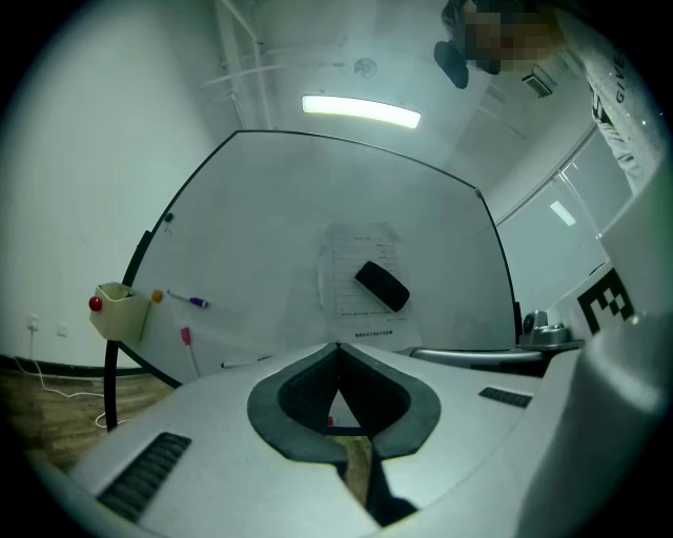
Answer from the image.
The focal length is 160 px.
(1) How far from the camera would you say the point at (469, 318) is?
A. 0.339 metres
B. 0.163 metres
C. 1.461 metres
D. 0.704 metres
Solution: A.
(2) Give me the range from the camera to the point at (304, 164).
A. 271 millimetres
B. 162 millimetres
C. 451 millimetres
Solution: C.
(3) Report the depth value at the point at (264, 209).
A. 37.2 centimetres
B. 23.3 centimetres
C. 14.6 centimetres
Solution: A.
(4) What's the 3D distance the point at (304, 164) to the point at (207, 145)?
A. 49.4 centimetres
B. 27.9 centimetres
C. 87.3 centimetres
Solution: A.
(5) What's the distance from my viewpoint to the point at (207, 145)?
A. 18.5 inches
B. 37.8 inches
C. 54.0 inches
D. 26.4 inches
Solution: A.
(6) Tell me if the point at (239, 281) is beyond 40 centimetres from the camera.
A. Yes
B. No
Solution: B.
